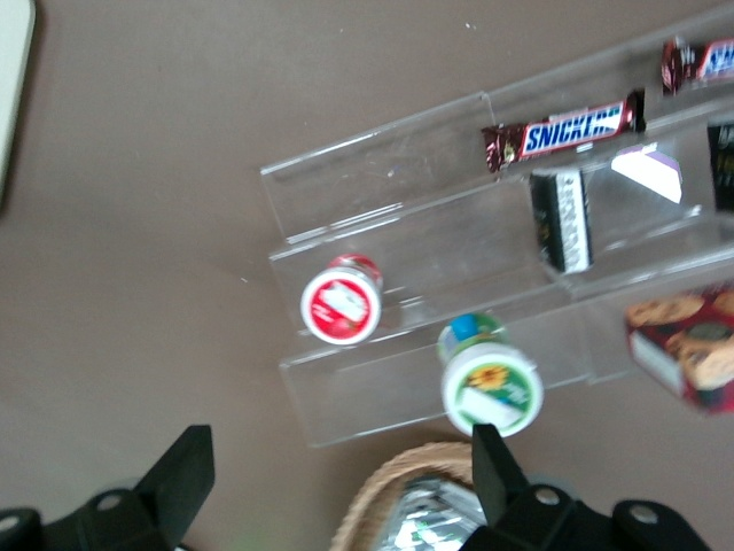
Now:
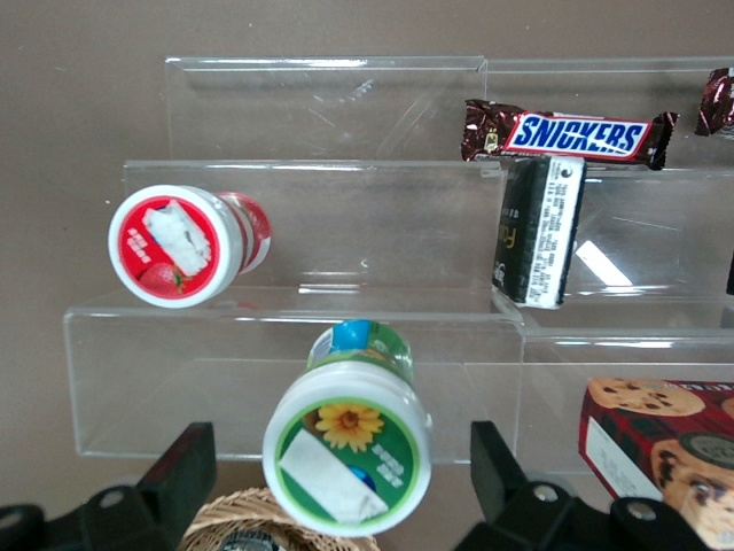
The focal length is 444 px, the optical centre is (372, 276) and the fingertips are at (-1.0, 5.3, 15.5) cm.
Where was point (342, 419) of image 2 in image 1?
[484, 375]
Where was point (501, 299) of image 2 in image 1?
[551, 269]
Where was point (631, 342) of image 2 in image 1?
[650, 275]
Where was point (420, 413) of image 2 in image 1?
[527, 361]
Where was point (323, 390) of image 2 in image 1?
[470, 364]
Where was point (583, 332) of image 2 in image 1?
[613, 278]
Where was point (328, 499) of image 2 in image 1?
[489, 419]
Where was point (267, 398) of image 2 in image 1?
[421, 380]
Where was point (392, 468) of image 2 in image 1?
[519, 393]
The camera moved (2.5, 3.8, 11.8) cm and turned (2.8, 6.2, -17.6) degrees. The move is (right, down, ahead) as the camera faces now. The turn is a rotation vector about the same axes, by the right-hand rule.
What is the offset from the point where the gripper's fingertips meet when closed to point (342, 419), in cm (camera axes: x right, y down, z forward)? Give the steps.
In image 1: (484, 375)
Lens distortion: small
Without the rotation = (484, 375) rotated by (-2.8, -6.2, 17.6) degrees = (398, 418)
Shift in x = 398 - 342 = 56 px
Pixels from centre = 398 - 372 = 26 px
Depth = (focal length * move right - pixels from centre * move ahead) / shift = (444 * 2.5 - 26 * 11.8) / 56 = (1110 - 306.8) / 56 = 803.2 / 56 = 14.3 cm
Right of the camera = (x - centre x) * depth / focal length = (342 - 372) * 14.3 / 444 = -1.0 cm
Down from the camera = (y - centre y) * depth / focal length = (419 - 276) * 14.3 / 444 = 4.6 cm
Offset = (right, down, depth) - fingertips = (-1.0, 4.6, 14.3) - (-1.0, 5.3, 15.5) = (0.0, -0.7, -1.2) cm
Would closing now pinch that exact spot? yes
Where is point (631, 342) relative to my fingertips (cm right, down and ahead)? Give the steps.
In image 1: (650, 275)
Lens distortion: small
Without the rotation = (650, 275) rotated by (-2.8, -6.2, 17.6) degrees = (574, 369)
Shift in x = 574 - 631 = -57 px
Pixels from centre = 574 - 372 = 202 px
Depth = (focal length * move right - pixels from centre * move ahead) / shift = (444 * 2.5 - 202 * 11.8) / (-57) = (1110 - 2383.6) / (-57) = -1273.6 / (-57) = 22.3 cm
Right of the camera ≈ 13.2 cm
Down from the camera ≈ 3.4 cm
Offset = (right, down, depth) - fingertips = (13.2, 3.4, 22.3) - (-1.0, 5.3, 15.5) = (14.2, -1.9, 6.8) cm
Would closing now pinch that exact spot? no
